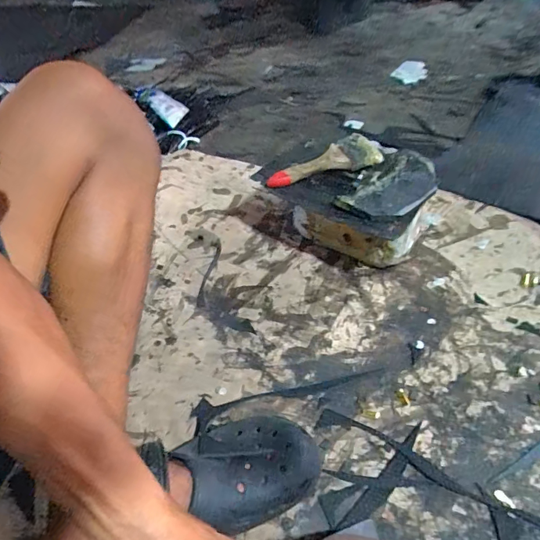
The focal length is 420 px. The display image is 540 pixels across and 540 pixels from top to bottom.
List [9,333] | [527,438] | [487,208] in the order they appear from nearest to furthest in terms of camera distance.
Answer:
[9,333], [527,438], [487,208]

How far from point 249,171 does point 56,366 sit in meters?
0.605

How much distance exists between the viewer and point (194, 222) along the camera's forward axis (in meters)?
0.741

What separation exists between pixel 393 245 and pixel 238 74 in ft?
2.705

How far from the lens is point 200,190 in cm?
78.7

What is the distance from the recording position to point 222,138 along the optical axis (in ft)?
3.303

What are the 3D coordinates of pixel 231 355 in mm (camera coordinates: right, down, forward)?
(-51, 113, 559)

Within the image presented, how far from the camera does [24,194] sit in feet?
1.131

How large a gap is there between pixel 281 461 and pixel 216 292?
0.290m

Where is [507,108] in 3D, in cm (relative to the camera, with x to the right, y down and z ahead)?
(49.7, -33.9, 88.0)

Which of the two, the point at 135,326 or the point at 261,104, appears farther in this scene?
the point at 261,104

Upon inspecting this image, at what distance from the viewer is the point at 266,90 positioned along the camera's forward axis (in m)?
1.079

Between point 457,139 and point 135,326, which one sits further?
point 457,139

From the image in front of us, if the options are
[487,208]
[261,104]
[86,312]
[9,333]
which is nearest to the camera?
[9,333]

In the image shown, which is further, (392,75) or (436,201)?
(392,75)

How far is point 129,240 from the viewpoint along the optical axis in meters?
0.370

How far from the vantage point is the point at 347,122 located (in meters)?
0.934

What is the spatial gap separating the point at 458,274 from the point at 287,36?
97.5cm

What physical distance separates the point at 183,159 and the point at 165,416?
511mm

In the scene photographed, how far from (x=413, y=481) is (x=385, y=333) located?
0.609 ft

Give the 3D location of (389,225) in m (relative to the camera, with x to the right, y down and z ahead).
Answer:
(0.152, -0.056, 0.534)

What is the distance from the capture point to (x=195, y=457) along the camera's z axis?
418 mm

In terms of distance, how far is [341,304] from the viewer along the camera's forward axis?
59.7 cm
